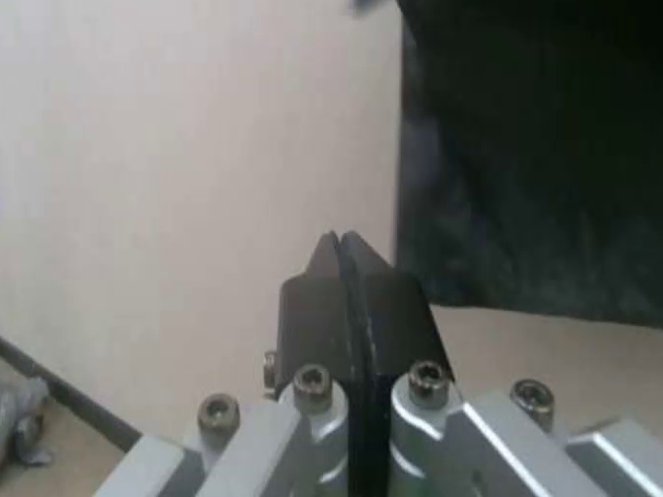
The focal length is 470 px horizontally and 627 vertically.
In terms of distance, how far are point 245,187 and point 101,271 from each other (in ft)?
1.346

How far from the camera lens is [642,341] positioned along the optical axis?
0.392m

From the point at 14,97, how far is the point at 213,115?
1.927ft

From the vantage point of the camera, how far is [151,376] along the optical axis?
0.813 meters

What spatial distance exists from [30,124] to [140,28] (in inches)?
16.38

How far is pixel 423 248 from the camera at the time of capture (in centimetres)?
36.8

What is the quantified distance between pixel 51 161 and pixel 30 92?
4.17 inches

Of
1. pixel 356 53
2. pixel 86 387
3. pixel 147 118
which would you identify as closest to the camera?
pixel 356 53

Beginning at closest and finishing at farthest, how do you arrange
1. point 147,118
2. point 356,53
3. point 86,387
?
1. point 356,53
2. point 147,118
3. point 86,387

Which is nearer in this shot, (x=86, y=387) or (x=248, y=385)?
(x=248, y=385)

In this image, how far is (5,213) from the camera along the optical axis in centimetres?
103.9

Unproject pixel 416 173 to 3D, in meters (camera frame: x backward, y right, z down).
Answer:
(-0.355, 0.063, -0.042)

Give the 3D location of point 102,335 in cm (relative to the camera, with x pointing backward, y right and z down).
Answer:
(-88.7, -44.7, 12.7)

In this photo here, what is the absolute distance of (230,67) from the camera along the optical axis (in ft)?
1.794

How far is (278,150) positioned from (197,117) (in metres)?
0.135

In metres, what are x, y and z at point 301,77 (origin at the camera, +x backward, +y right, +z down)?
(-0.495, -0.033, -0.135)

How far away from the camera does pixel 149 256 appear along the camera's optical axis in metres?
0.734

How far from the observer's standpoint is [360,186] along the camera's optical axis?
0.487 metres

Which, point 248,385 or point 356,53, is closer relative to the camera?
point 356,53

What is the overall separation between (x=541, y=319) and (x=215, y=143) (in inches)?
15.73

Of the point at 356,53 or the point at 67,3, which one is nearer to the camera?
the point at 356,53

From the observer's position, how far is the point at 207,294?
67.3cm

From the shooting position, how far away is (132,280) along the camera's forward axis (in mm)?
777
